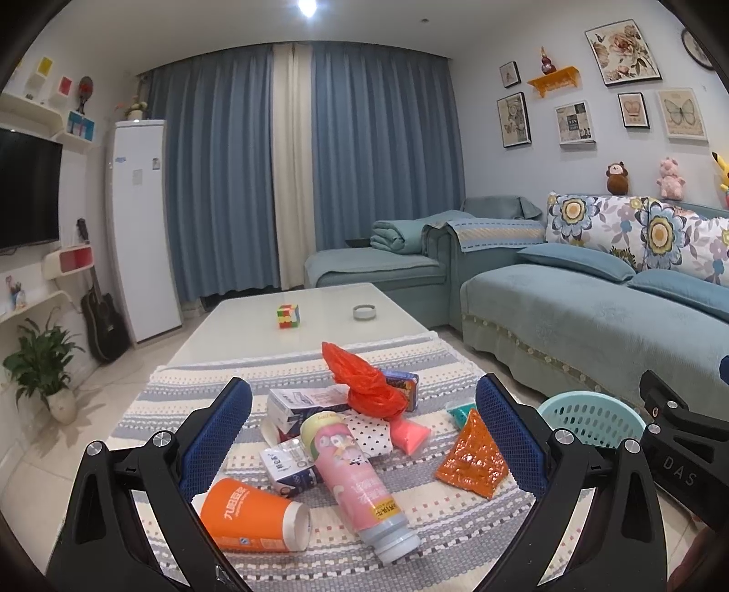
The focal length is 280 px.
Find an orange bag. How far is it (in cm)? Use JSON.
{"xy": [373, 397], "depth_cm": 30.9}
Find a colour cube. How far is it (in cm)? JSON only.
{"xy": [287, 313], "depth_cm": 78.8}
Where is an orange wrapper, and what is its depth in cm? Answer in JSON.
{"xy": [474, 465], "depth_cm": 26.6}
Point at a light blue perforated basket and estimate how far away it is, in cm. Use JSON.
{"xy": [581, 412], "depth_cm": 44.3}
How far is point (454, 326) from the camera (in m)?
1.514
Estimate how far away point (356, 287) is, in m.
1.215
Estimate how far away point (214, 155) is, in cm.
194.5
